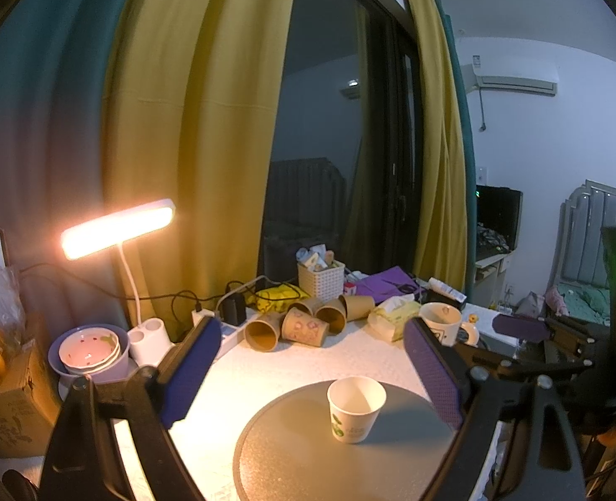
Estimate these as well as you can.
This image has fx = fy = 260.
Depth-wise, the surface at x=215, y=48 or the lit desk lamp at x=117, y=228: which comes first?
The lit desk lamp at x=117, y=228
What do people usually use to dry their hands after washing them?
A towel
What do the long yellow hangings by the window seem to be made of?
Fabric
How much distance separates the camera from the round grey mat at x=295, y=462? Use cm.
24.5 cm
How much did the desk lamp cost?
The photo can't tell me what the lamp cost.
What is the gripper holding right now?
Nothing, its jaws are open
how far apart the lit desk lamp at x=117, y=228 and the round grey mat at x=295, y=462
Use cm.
36.0 cm
